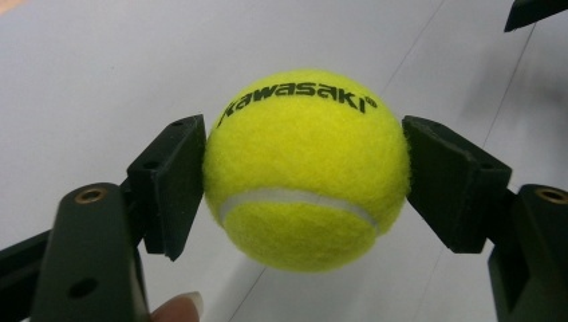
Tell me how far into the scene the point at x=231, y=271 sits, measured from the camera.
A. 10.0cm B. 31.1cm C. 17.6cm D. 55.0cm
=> C.
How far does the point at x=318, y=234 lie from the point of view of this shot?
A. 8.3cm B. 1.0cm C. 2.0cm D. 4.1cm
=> A.
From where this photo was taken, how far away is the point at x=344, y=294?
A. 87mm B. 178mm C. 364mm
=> B.
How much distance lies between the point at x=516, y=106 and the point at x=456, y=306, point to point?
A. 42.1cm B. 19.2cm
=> B.
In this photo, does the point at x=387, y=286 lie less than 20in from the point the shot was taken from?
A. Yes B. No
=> A.
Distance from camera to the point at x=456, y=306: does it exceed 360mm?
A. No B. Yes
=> A.
